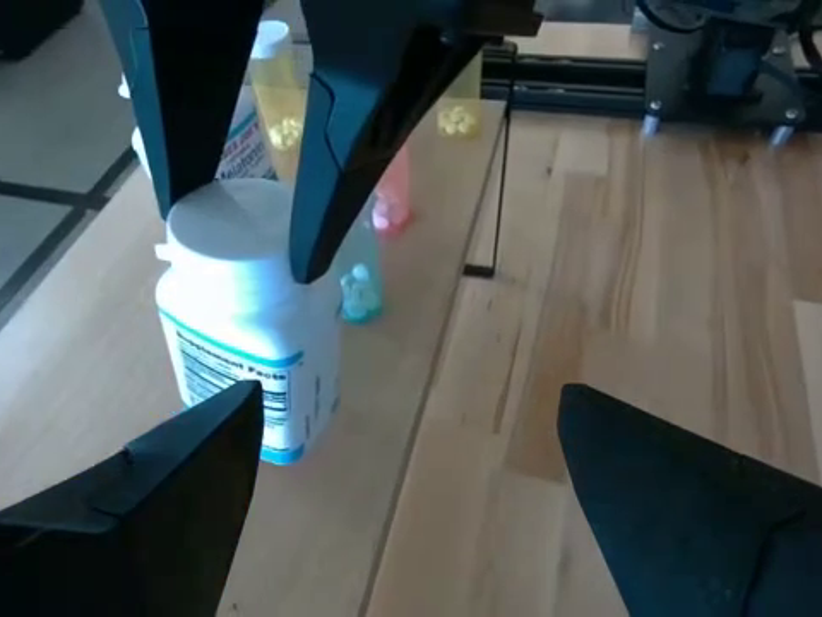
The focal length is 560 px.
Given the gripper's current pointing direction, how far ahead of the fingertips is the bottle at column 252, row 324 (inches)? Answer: 1.2
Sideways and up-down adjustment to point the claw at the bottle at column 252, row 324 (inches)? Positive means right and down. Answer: [-1.6, -0.2]
